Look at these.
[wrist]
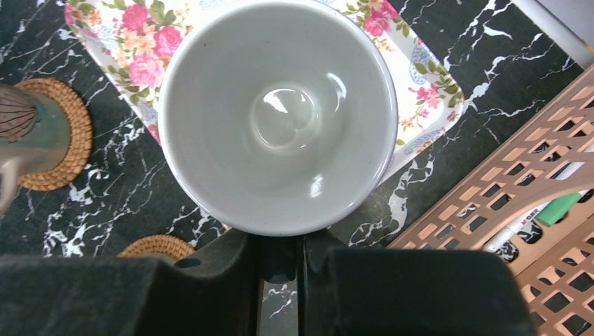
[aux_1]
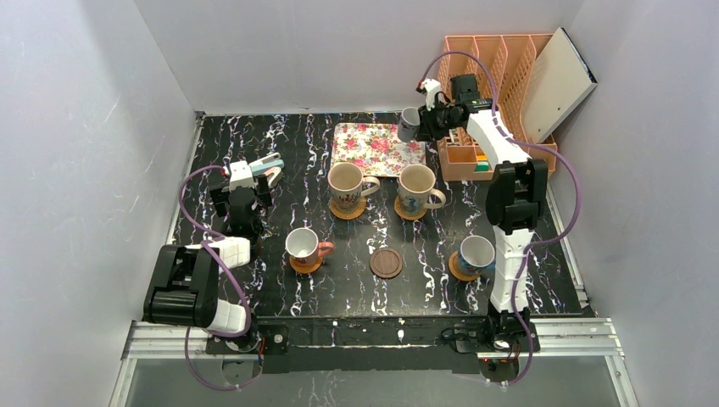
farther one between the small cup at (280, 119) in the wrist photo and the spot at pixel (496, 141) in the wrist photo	The spot at pixel (496, 141) in the wrist photo
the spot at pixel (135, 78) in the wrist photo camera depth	27 centimetres
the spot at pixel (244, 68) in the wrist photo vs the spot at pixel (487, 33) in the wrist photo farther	The spot at pixel (487, 33) in the wrist photo
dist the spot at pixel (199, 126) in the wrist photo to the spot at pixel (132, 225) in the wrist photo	23 centimetres
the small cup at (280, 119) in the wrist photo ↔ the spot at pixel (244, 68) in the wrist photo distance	2 centimetres
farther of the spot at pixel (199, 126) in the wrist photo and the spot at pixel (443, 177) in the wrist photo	The spot at pixel (443, 177) in the wrist photo
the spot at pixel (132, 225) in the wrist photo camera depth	28 centimetres
